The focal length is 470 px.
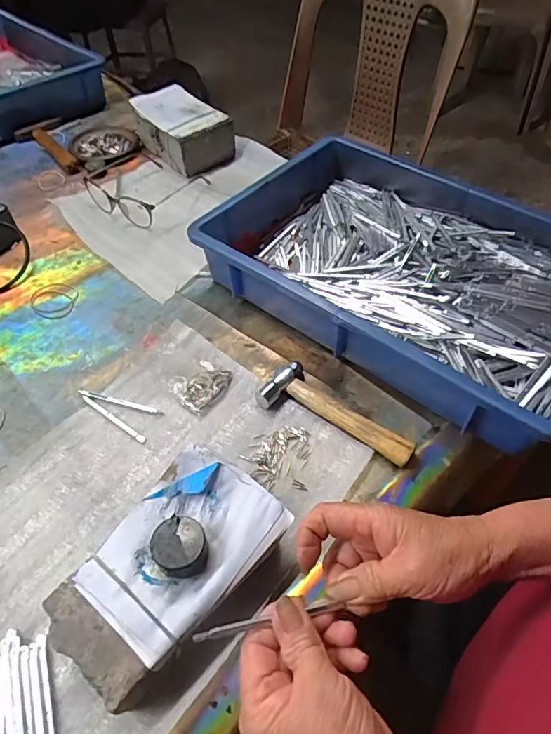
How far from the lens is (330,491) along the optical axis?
0.417 metres

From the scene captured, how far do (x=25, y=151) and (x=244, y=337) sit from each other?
54.3 centimetres

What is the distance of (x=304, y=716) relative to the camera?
236mm

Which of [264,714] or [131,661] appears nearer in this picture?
[264,714]

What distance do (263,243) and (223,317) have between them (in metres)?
0.124

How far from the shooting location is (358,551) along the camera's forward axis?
30.2cm

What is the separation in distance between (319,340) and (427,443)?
159mm

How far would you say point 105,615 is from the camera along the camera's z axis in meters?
0.321

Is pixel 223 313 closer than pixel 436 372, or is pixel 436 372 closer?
pixel 436 372

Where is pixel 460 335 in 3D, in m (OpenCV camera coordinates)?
(0.186, -0.032, 0.471)

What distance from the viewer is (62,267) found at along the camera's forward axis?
0.609m

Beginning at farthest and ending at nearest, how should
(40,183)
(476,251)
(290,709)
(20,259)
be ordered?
(40,183)
(20,259)
(476,251)
(290,709)

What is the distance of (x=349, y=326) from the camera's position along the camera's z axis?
0.446 metres

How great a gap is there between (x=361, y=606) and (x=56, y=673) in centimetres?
22.4

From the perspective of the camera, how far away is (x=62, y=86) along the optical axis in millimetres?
790

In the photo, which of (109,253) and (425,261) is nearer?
(425,261)

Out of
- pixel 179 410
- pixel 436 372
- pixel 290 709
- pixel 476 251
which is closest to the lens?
pixel 290 709

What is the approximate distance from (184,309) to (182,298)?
14 millimetres

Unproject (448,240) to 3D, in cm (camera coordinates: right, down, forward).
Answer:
(20.5, -15.1, 56.1)

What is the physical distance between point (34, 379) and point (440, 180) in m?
0.525

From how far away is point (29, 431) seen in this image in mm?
459

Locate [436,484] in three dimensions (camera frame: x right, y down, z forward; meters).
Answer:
(0.150, 0.110, 0.437)

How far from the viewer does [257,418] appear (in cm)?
46.6
